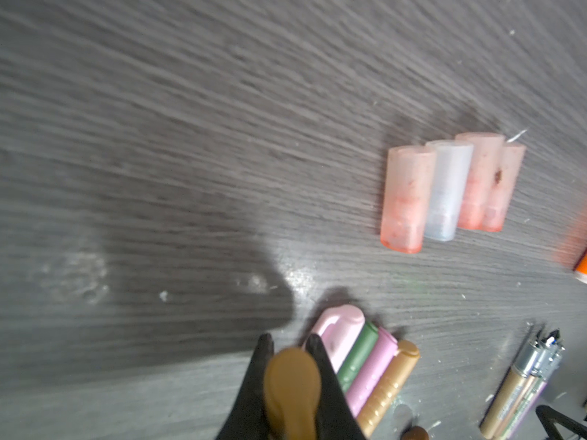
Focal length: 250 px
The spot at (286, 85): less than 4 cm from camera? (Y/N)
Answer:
N.
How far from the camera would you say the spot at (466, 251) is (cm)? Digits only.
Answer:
13.7
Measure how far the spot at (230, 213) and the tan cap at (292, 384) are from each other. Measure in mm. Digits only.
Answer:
47
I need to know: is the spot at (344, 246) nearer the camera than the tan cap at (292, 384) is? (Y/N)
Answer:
N.
